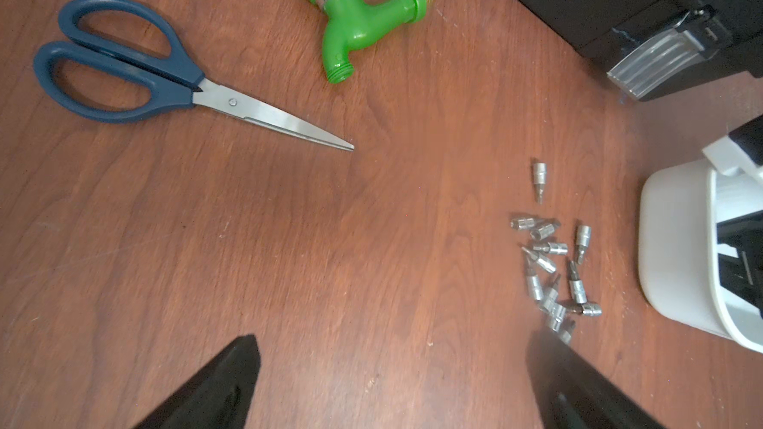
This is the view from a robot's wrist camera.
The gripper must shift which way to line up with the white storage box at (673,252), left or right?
right

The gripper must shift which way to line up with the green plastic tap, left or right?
left

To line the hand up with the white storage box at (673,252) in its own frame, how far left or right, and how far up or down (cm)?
24.9 right; 8.4 down

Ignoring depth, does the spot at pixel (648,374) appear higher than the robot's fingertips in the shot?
no

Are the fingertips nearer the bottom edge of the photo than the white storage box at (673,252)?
yes

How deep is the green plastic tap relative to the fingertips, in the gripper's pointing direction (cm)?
16.2

